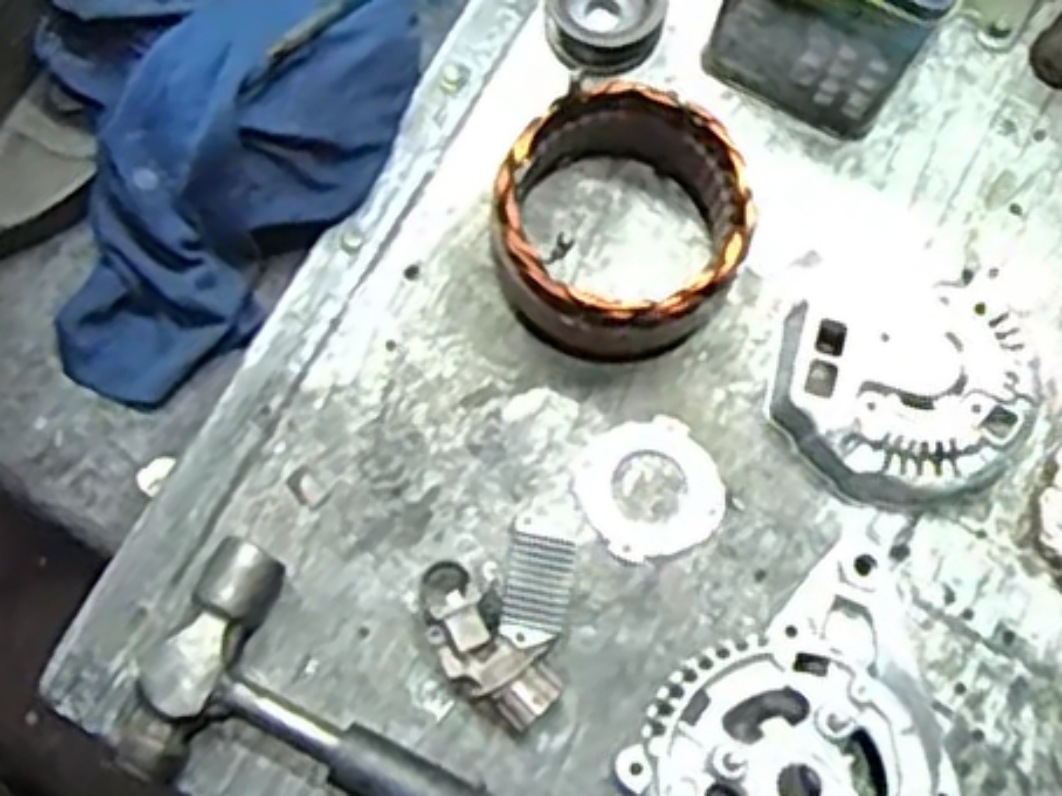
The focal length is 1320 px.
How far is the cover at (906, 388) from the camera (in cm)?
59.9
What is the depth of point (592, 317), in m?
0.579
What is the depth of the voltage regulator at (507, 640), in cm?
58.6
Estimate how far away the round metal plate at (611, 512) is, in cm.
60.7
